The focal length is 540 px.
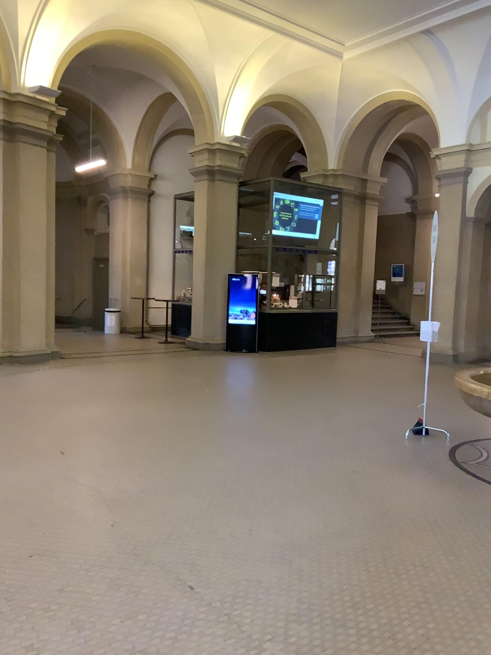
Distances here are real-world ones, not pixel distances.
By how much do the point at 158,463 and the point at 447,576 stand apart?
2.52 m

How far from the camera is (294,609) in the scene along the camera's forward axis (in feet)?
8.90

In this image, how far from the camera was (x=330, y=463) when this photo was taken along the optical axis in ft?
16.1

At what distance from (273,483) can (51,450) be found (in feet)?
6.73

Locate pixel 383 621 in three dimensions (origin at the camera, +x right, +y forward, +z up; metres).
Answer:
(0.67, 2.64, -1.46)

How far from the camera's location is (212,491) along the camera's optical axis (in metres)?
4.18

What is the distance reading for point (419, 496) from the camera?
4230 mm

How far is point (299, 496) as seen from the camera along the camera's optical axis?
13.6ft

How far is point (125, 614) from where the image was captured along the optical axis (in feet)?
8.61

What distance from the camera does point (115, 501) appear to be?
391 cm

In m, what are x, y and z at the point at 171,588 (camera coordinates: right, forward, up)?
(-0.38, 2.85, -1.40)

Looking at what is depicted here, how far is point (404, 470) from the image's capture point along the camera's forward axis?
4777 mm

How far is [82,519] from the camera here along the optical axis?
3609 mm

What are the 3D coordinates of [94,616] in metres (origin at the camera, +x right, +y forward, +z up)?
(-0.71, 2.60, -1.41)
